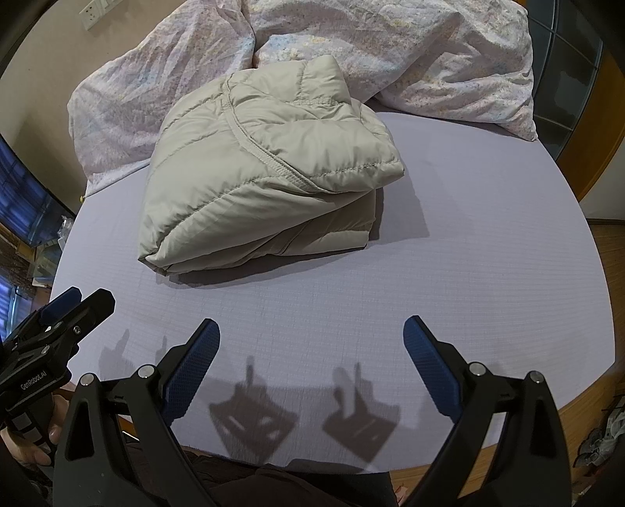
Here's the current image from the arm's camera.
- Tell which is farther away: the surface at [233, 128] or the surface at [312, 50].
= surface at [312, 50]
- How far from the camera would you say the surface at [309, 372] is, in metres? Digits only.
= 0.212
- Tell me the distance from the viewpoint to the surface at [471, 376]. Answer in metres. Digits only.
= 0.062
